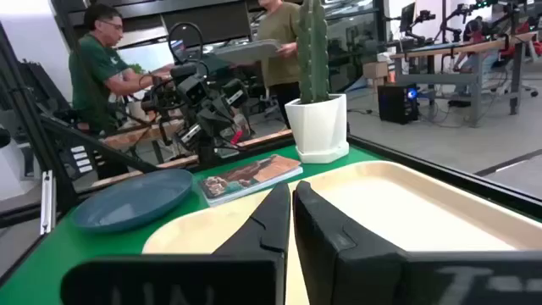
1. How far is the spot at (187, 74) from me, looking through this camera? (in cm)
It's roughly 61 centimetres from the lens.
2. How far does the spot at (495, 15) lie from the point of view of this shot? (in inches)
Somewhere near 113 inches.
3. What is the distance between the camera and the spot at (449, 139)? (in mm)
I'd say 2777 millimetres.
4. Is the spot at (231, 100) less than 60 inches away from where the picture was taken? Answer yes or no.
yes
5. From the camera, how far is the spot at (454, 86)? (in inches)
The spot at (454, 86) sits about 138 inches away.
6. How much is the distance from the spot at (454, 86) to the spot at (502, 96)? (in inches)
Best guess: 23 inches.
